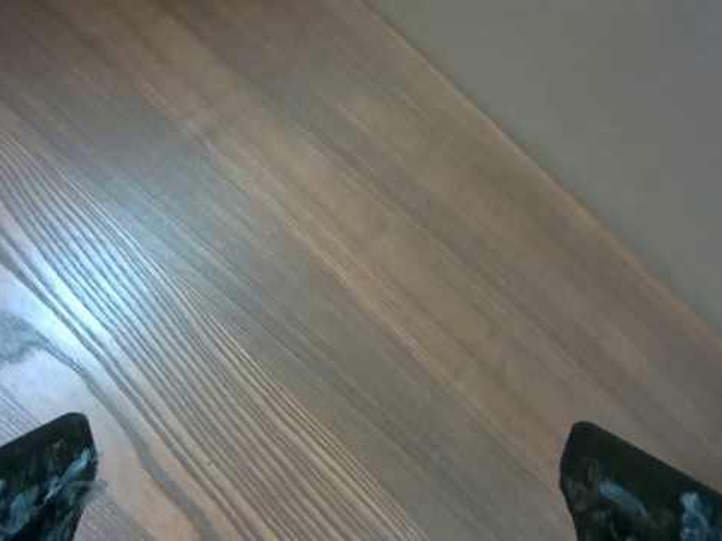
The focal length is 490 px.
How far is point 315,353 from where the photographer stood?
45.8 centimetres

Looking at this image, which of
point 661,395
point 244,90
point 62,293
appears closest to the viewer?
point 62,293

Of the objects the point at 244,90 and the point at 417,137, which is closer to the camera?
the point at 244,90

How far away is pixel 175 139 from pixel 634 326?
609 millimetres

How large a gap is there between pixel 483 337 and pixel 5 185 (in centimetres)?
49.1

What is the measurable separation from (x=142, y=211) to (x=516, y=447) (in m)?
0.438

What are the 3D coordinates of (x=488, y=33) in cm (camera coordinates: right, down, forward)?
(17.0, -31.8, 66.1)

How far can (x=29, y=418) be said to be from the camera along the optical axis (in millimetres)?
346

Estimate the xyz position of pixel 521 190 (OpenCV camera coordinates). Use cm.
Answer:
(21.9, -11.0, 68.1)

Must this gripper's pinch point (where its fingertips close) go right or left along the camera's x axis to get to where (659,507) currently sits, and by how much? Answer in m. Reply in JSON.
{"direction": "right", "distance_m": 0.049}

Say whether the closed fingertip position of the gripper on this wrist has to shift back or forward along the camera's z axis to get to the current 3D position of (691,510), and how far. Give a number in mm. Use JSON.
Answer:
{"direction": "back", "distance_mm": 29}

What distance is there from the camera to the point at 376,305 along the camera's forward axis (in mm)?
508

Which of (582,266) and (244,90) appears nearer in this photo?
(244,90)

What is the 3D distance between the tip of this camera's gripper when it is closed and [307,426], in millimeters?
351

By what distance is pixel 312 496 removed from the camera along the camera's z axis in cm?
40.4

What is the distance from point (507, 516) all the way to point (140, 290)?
0.400 metres

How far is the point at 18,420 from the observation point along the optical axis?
343mm

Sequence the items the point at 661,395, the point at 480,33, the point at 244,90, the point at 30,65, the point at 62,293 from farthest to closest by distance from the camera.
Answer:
the point at 480,33 > the point at 661,395 > the point at 244,90 > the point at 30,65 > the point at 62,293

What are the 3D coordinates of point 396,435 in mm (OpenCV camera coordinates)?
(32, 154, 457)

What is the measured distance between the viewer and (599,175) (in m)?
0.694

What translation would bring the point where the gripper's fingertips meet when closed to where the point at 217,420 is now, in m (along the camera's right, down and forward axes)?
(-0.114, 0.091, 0.305)

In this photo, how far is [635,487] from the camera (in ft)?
0.250

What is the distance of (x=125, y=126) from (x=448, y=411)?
0.433m

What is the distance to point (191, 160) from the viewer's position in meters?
0.494

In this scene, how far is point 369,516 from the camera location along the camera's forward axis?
41.6 centimetres

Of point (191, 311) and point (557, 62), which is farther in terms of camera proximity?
point (557, 62)

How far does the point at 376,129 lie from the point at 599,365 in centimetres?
39.6
